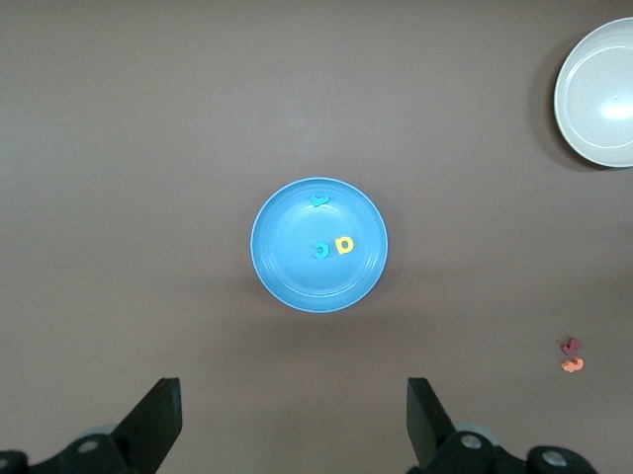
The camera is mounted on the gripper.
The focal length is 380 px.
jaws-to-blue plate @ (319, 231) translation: Right: 0.010 m, up: 0.041 m and forward: 0.408 m
